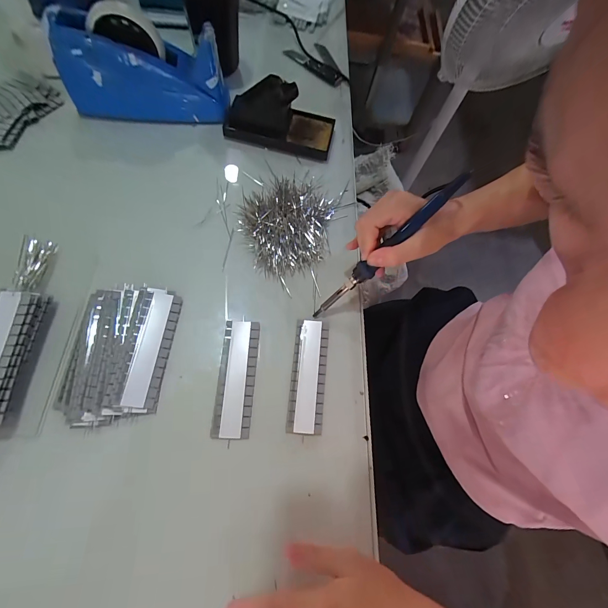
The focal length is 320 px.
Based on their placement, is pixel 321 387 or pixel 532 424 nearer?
pixel 532 424

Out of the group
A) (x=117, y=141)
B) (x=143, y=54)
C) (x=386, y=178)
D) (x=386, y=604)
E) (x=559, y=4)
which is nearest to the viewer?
(x=386, y=604)

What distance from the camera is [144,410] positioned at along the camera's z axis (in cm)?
32.8

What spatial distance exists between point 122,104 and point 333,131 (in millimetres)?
308

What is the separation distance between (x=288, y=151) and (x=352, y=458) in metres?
0.431

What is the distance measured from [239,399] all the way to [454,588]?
3.837 ft

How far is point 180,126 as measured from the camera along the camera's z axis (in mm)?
479

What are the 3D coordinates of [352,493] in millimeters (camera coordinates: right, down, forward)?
(50, 193, 327)

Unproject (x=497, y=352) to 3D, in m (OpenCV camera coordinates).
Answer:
(0.197, 0.049, 0.327)

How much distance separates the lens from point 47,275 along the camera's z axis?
0.366m

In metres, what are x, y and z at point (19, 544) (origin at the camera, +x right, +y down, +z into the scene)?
(-0.270, 0.227, 0.304)

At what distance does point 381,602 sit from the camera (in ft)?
0.838

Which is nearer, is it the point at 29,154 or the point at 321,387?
the point at 321,387

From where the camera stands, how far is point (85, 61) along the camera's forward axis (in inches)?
15.57

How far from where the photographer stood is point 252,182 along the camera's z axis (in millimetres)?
452

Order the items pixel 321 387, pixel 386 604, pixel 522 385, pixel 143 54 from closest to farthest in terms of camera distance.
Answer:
1. pixel 386 604
2. pixel 522 385
3. pixel 321 387
4. pixel 143 54

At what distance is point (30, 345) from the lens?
1.084 feet

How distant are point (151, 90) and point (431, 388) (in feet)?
1.801

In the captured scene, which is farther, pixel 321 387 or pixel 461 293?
pixel 461 293

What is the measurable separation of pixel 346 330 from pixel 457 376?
0.502 ft

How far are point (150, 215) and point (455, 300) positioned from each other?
1.606ft

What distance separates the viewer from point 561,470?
0.822ft

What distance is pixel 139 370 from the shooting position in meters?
0.338
